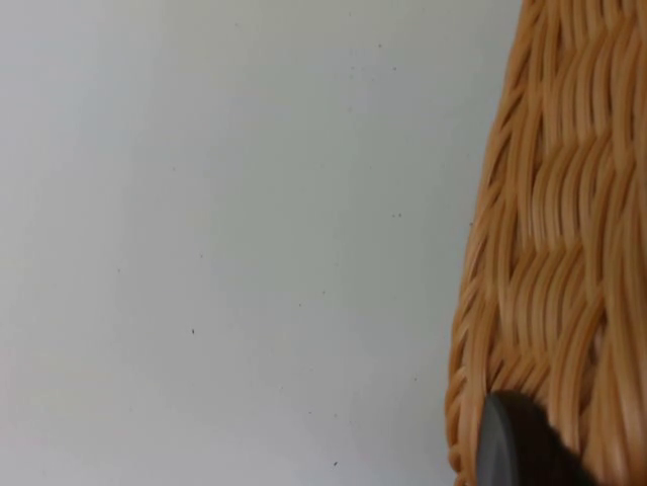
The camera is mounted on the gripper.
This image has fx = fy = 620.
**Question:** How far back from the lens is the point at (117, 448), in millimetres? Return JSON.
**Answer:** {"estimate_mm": 194}

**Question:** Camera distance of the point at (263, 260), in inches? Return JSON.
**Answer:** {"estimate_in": 9}

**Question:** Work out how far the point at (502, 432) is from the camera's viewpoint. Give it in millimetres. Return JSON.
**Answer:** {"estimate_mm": 101}

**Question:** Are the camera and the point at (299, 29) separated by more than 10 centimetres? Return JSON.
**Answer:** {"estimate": true}

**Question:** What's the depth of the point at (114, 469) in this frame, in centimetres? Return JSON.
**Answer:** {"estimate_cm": 19}

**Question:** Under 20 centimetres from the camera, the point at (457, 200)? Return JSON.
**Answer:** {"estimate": false}

